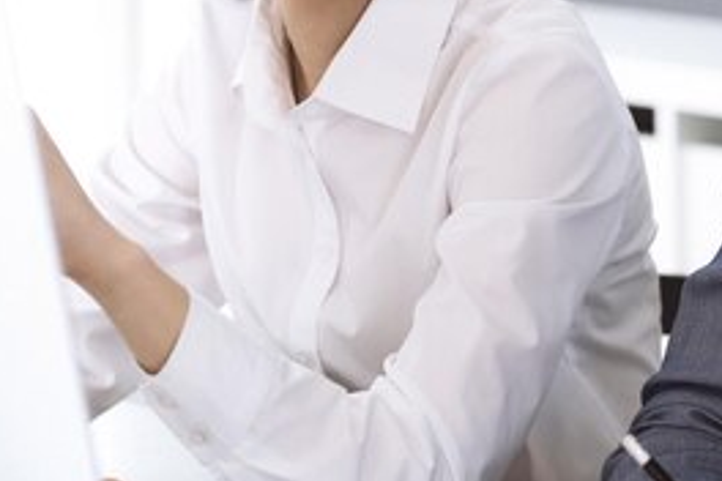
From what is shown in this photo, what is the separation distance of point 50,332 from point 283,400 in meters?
0.66

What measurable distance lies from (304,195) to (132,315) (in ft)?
1.81

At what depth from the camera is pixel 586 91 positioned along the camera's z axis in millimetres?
2156

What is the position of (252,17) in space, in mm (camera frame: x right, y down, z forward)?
(-100, -207, 2362)

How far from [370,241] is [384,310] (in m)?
0.06

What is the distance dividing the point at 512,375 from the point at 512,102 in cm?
25

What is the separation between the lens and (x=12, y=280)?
121 cm

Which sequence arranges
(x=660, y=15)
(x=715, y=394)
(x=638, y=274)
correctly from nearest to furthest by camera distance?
(x=715, y=394)
(x=638, y=274)
(x=660, y=15)

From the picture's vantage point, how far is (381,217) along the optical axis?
7.41ft

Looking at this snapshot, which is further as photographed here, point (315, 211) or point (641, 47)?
point (641, 47)

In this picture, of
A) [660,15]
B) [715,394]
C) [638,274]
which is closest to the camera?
[715,394]

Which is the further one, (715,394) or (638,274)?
(638,274)

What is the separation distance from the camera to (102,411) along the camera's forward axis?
7.51 feet

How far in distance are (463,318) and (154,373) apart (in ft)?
1.03

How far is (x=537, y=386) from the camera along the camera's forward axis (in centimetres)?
205

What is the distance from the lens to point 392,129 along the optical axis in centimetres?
225

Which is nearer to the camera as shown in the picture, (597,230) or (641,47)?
(597,230)

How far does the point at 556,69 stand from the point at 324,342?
323 mm

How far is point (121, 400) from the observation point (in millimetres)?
2302

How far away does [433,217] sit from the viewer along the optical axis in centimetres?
220

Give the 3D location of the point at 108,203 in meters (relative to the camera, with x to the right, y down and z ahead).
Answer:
(-0.24, -0.04, 2.42)

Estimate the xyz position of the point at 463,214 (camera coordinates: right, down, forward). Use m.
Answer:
(0.08, -0.02, 2.08)

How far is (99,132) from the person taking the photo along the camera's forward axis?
4761 millimetres
